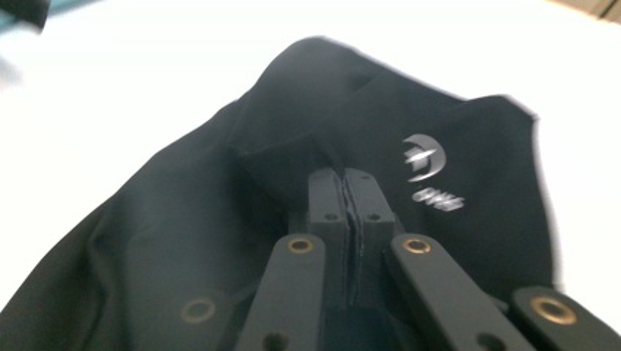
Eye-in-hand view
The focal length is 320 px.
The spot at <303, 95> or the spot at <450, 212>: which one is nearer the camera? spot at <450, 212>
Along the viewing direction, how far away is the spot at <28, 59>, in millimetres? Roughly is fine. 204
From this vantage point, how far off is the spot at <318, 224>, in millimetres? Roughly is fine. 75
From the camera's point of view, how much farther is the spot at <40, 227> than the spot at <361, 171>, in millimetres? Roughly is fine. 37
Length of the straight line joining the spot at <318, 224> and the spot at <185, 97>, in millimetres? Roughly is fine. 145
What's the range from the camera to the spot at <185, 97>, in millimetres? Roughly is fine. 186
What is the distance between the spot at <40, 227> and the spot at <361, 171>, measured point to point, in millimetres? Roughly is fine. 143
